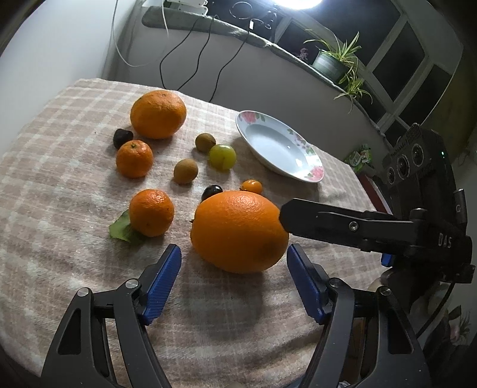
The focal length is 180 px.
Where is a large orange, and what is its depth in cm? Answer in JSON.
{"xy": [239, 231], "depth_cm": 11.5}
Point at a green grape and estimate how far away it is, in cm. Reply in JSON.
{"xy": [222, 157], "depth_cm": 21.6}
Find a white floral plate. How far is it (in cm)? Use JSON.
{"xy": [310, 173], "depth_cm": 29.3}
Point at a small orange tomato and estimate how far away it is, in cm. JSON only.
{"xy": [252, 186], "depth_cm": 20.7}
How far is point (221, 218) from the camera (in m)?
0.118
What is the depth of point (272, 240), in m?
0.121
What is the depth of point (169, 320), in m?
0.105
